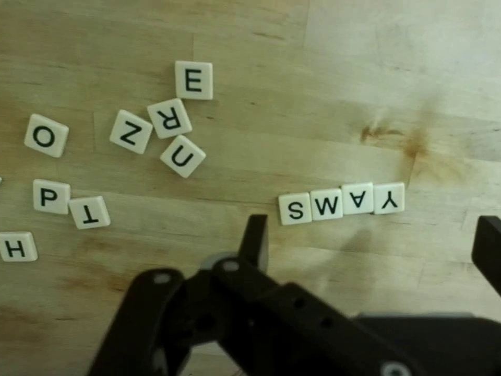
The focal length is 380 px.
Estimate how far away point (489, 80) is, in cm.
20.9
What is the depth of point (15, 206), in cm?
22.3
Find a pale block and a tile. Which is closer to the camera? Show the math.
Pale block: at (295, 201), depth ≈ 22.8 cm
Tile: at (167, 113), depth ≈ 20.3 cm
Depths: 20.3 < 22.8
Closer: tile
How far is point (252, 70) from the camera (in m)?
0.201
